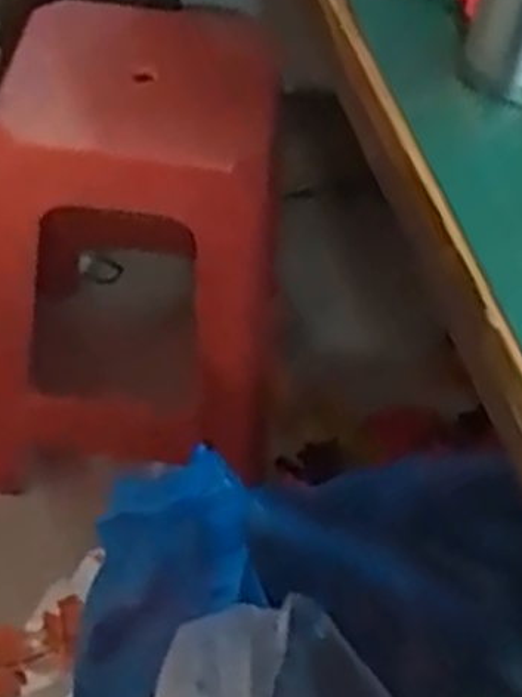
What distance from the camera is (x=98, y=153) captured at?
1.065m

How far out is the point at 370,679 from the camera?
0.927m

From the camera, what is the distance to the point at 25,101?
1094mm

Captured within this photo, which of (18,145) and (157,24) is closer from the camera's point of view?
(18,145)

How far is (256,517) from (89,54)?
48.2cm

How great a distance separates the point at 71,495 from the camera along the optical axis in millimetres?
1328

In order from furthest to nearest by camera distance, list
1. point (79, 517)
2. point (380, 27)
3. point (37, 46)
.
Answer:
point (79, 517)
point (37, 46)
point (380, 27)

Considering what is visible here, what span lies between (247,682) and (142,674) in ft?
0.728

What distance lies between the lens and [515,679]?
40.39 inches

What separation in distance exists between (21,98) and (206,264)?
24.5 cm

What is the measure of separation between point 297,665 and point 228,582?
3.39 inches

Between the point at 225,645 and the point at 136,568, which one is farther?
the point at 136,568

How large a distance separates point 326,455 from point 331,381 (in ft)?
1.141

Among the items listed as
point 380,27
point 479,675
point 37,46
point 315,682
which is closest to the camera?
point 380,27

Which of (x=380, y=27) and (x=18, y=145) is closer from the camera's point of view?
(x=380, y=27)

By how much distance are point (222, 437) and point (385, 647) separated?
1.332 feet

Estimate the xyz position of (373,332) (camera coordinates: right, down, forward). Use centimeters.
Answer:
(16.6, -2.3, 173.4)

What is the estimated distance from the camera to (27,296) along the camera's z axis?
122.9cm

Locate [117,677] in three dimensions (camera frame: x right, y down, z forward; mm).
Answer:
(-126, 290, 993)

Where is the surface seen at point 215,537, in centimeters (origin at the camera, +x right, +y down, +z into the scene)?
(-3.7, 15.2, 91.5)

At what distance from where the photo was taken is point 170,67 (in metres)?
1.166

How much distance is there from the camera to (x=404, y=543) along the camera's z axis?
3.470 feet

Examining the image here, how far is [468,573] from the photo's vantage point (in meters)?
1.072
